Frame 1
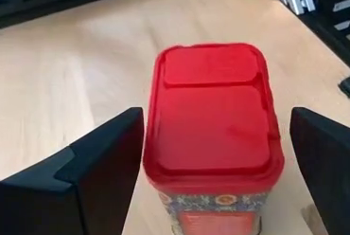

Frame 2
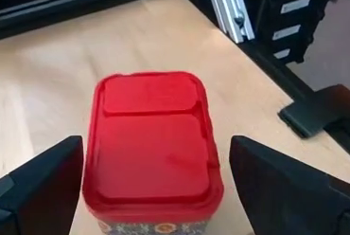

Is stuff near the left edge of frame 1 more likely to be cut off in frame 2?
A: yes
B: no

A

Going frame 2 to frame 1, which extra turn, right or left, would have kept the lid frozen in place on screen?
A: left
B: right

B

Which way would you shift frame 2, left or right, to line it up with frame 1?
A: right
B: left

A

